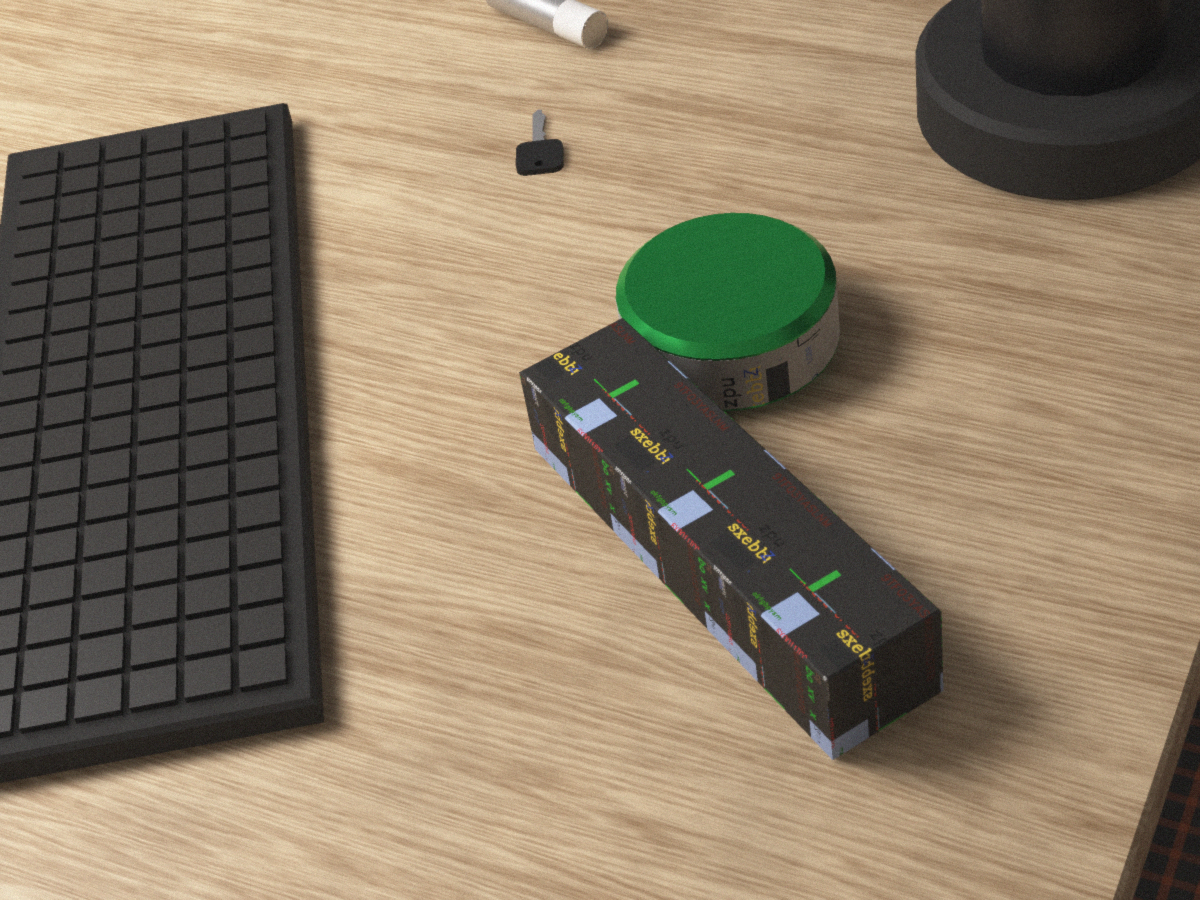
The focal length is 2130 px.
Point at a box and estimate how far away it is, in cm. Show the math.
Pixel: (736, 538)
Opposite edges: (670, 589), (791, 473)
Size in the image = sqrt((791 - 670)^2 + (589 - 473)^2) = 168 px
Actual size: about 6.0 cm
Distance = focal length * actual size / size in the image = 2130 * 6.0 / 168 = 76.1 cm
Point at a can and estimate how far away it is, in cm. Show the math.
Pixel: (735, 305)
Opposite edges: (664, 231), (822, 371)
Size in the image = sqrt((822 - 664)^2 + (371 - 231)^2) = 211 px
Actual size: about 8.6 cm
Distance = focal length * actual size / size in the image = 2130 * 8.6 / 211 = 86.8 cm
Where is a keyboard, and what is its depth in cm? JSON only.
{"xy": [154, 446], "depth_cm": 81.6}
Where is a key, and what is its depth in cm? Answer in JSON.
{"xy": [539, 151], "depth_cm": 94.2}
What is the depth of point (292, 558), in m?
0.768
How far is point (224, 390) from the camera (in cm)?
83.4
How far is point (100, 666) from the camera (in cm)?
73.9
